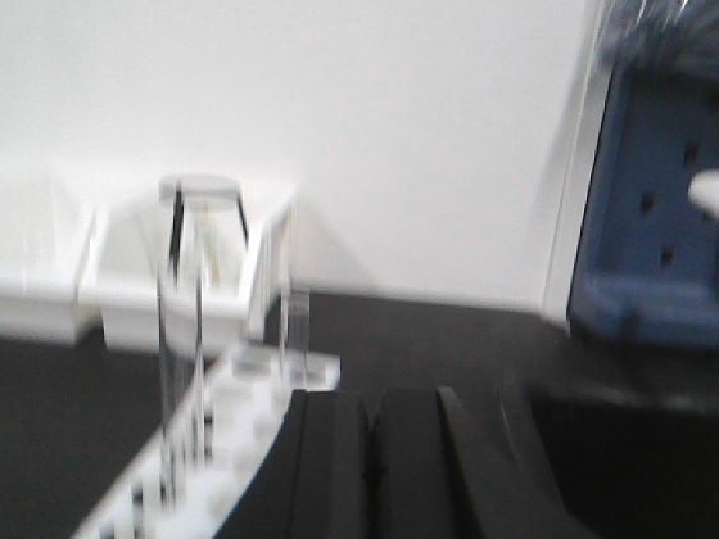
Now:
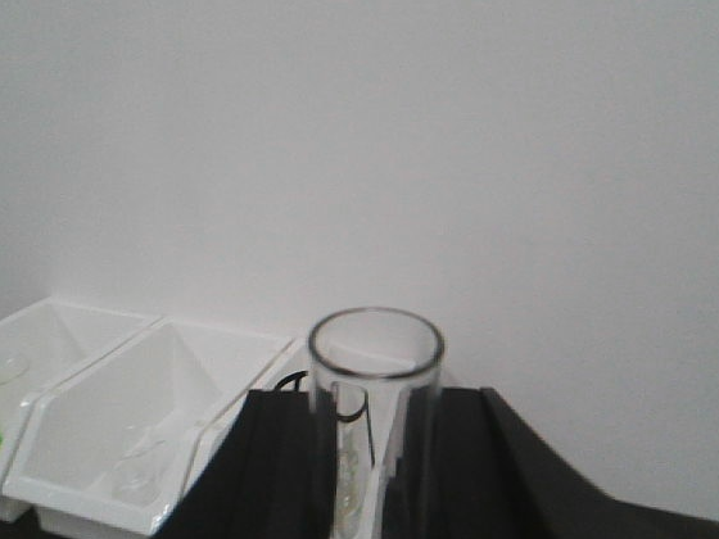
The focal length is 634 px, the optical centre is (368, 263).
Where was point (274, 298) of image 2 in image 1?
[150, 148]
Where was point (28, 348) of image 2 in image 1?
out of view
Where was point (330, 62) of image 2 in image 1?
out of view
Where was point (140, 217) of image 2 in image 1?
[18, 75]
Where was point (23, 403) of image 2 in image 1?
out of view
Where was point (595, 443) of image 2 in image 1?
[419, 253]
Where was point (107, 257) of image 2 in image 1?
out of view
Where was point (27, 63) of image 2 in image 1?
out of view
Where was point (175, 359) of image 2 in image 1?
[55, 209]
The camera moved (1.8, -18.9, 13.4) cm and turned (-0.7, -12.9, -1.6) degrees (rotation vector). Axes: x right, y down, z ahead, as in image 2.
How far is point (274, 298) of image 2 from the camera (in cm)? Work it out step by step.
Same point in image 1: (150, 148)
Lens distortion: small
Without the rotation = (150, 148) rotated by (0.7, 12.9, 1.6) degrees = (303, 142)
Shift in y = 142 - 298 = -156 px
Pixels from centre = 142 - 263 = -121 px
Depth = (focal length * move down - pixels from centre * move ahead) / shift = (634 * (-18.9) - (-121) * 13.4) / (-156) = (-11982.6 - (-1621.4)) / (-156) = -10361.2 / (-156) = 66.4 cm
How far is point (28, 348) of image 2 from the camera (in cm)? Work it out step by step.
Same point in image 1: out of view, so can't triangulate
Depth ~ 71.1 cm
